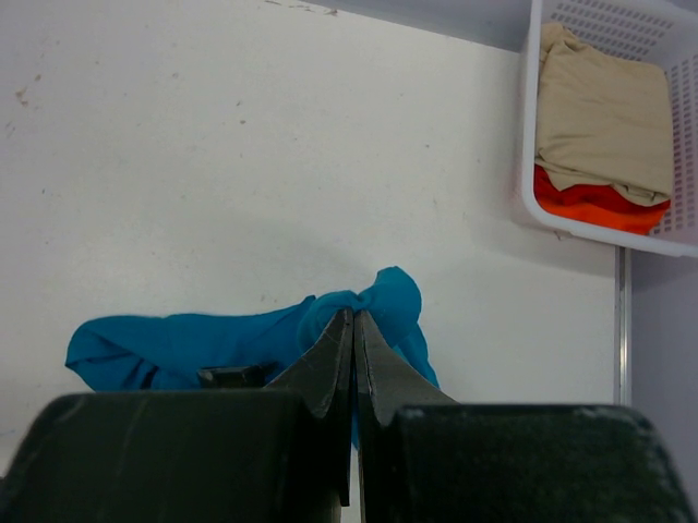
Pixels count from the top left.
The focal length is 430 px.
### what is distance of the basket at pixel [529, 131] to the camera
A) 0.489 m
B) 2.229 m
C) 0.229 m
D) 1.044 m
A)

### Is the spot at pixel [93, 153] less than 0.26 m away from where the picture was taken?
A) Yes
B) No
B)

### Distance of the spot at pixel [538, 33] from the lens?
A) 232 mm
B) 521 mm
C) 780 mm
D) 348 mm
B)

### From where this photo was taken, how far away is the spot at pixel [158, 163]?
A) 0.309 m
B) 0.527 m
B)

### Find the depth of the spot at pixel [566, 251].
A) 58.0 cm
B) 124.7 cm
A)

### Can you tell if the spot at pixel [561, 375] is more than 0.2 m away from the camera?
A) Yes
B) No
A)

